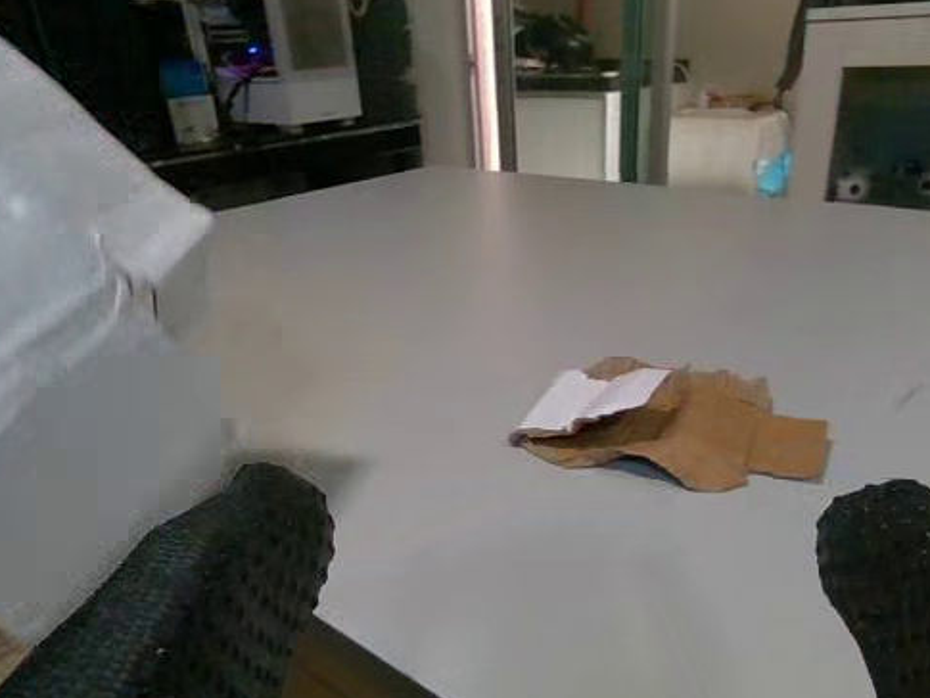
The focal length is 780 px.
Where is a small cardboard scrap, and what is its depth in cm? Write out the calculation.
Pixel: (708, 428)
Edges: (542, 400), (827, 451)
Apparent size = √((827 - 542)² + (451 - 400)²) = 290 px
True size ≈ 13.0 cm
Distance = focal length · true size / apparent size = 780 · 13.0 / 290 = 35.0 cm
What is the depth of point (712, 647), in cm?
22.8
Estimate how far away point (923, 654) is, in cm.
8.1
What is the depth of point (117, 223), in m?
0.234
